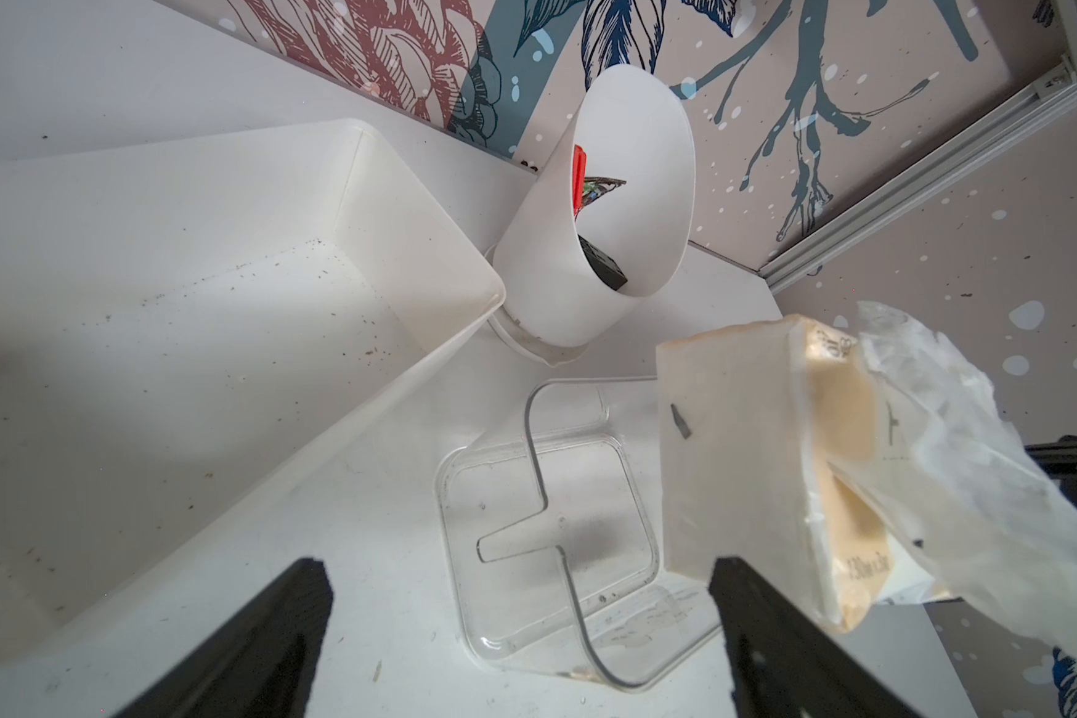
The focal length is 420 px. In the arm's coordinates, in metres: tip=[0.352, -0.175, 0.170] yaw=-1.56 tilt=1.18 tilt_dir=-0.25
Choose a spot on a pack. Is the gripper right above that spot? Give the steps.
Pack: pixel (739, 459)
Spot straight below the gripper: (350, 622)
Gap right in the picture ≈ 0.076 m
Gap up in the picture ≈ 0.037 m
Picture right, in the arm's axes = (cos(yaw), sin(yaw)) = (cos(-1.56), sin(-1.56)) = (0.011, -1.000)
Picture up, in the arm's axes = (-sin(yaw), cos(yaw)) = (1.000, 0.011)
Move = gap right × picture right + gap up × picture up = 0.076 × (0.011, -1.000) + 0.037 × (1.000, 0.011) = (0.038, -0.076) m
Target = tip + move = (0.352, -0.175) + (0.038, -0.076) = (0.390, -0.251) m
Distance to move = √(0.038² + (-0.076)²) = 0.085 m
Lined up (within 0.02 m)? 0.085 ≥ 0.02, so no
